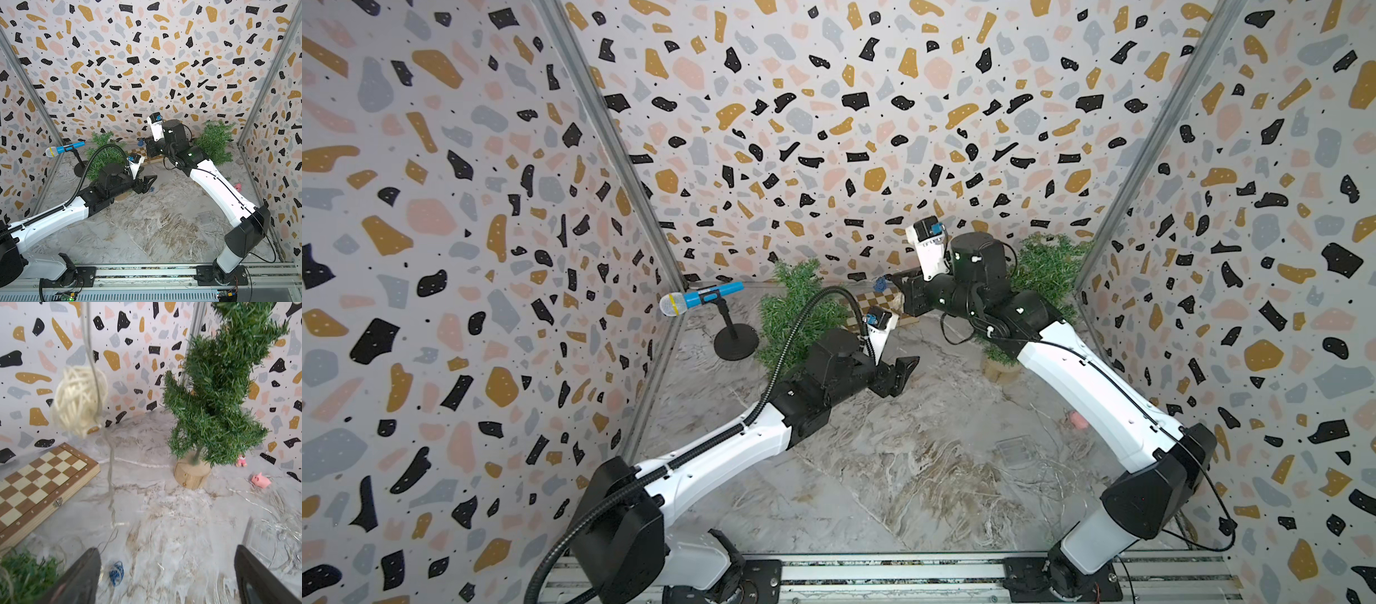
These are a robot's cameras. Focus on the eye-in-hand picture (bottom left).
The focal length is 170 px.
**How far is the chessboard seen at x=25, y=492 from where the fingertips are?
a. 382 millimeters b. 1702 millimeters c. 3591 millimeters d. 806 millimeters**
a

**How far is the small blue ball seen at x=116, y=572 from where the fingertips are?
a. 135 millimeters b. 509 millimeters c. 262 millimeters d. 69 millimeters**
c

